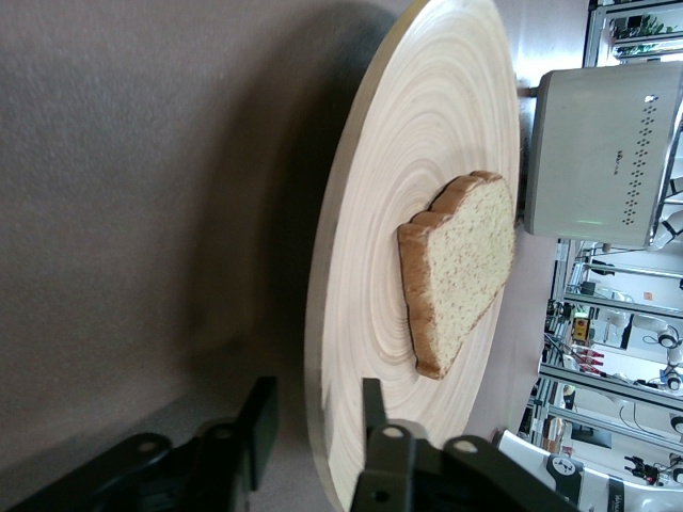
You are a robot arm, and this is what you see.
sensor-to-point [145, 249] distance (cm):
12
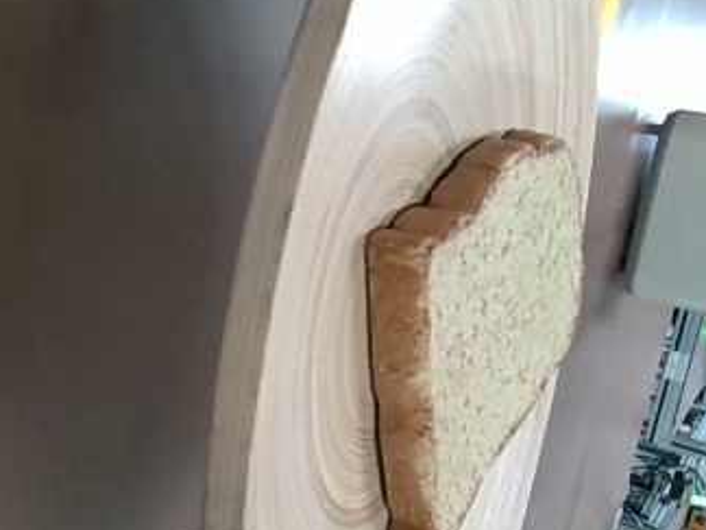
sensor-to-point [528, 225] distance (cm):
30
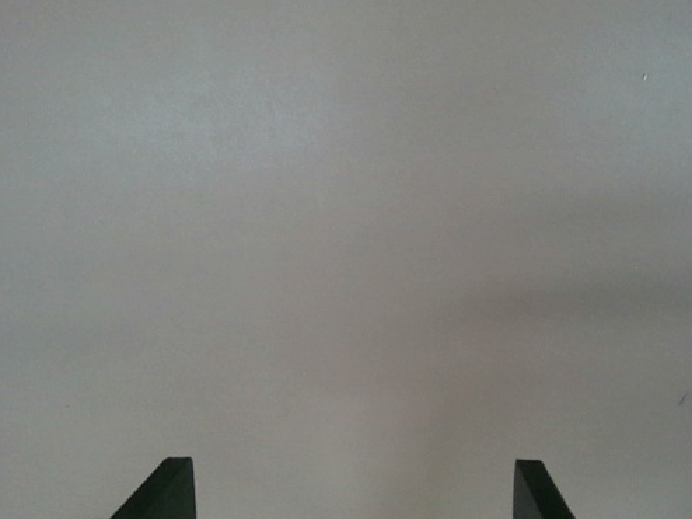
sensor-to-point [301, 32] distance (cm):
59
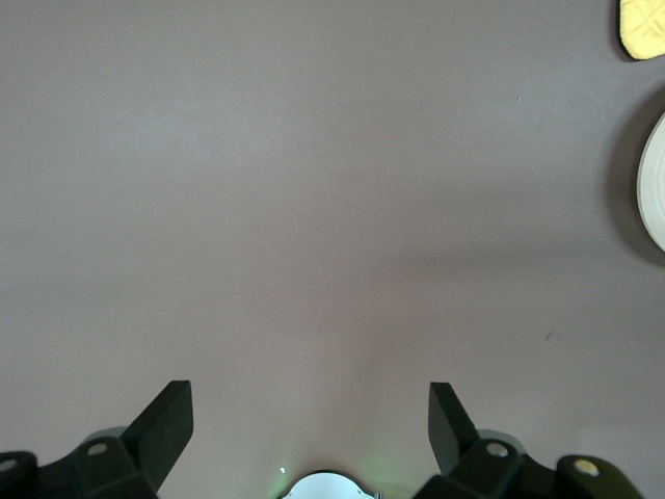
sensor-to-point [289, 82] distance (cm):
57
